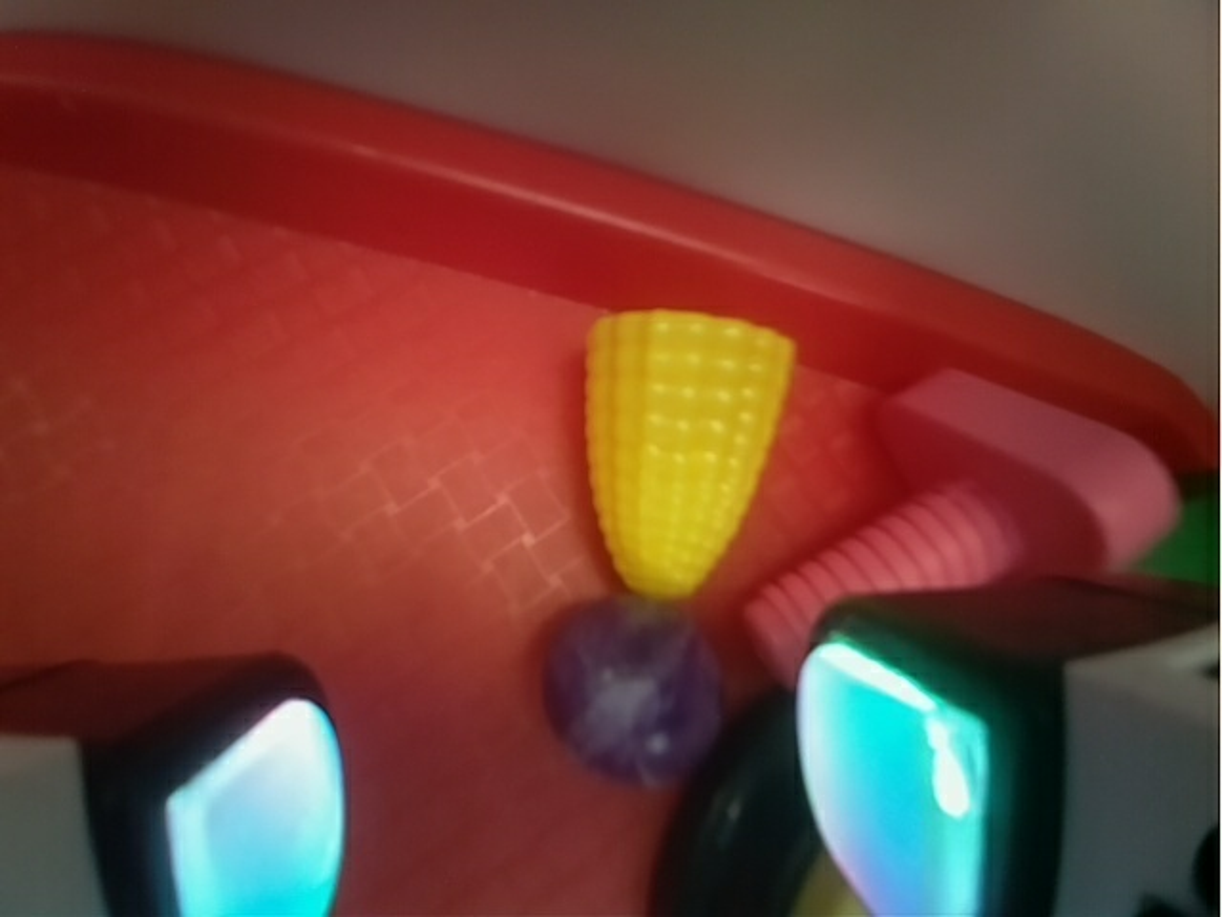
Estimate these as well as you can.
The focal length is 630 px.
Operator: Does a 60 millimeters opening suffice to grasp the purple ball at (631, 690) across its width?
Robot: Yes
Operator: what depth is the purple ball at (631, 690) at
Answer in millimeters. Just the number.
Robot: 84
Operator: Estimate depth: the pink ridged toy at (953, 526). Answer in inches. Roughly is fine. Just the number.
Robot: 4
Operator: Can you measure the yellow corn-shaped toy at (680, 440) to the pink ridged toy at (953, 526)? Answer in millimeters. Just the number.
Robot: 46
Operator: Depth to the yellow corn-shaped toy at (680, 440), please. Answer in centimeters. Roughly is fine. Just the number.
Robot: 9
